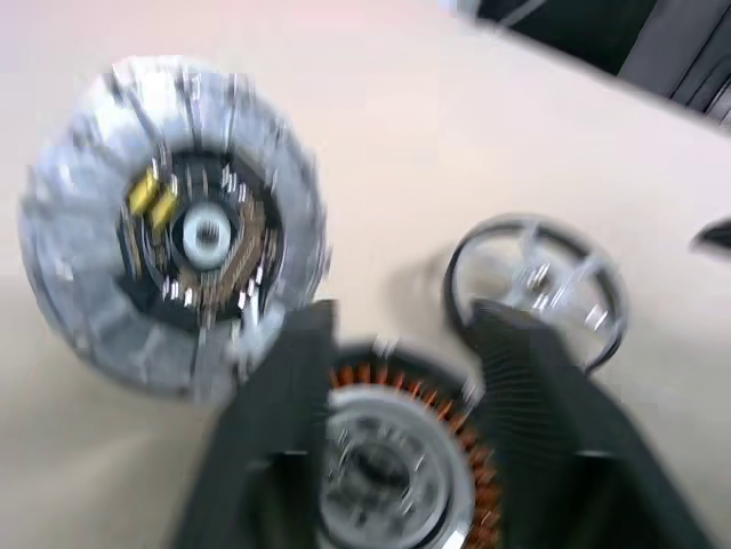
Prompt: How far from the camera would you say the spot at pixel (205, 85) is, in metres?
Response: Maybe 0.124 m.

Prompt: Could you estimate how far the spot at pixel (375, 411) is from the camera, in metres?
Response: 0.148 m, roughly.

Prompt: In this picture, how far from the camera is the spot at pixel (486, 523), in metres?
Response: About 0.128 m from the camera.

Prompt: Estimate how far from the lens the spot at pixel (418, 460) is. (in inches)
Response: Looks like 5.4 in.

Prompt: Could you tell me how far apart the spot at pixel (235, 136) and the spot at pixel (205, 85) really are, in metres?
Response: Just about 0.017 m.

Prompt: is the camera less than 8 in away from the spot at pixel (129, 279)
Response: yes

